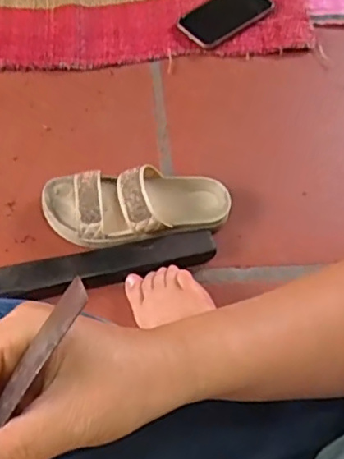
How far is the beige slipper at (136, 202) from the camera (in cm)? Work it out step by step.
Opposite edges: (44, 219), (229, 190)
Real size across the line of sight ~ 22.5 cm
Apparent size = sqrt((229 - 44)**2 + (219 - 190)**2) = 187 px
Focal length ~ 580 px
Depth = focal length * real size / apparent size = 580 * 22.5 / 187 = 69.8 cm
